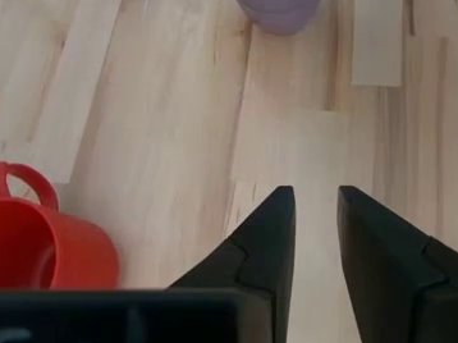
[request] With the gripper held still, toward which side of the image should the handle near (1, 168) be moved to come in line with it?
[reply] Right.
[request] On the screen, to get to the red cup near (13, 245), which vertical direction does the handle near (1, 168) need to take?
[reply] Down.
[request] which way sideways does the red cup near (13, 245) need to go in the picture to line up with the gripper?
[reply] Right.
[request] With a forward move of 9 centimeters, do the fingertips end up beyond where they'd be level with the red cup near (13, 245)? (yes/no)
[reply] No.
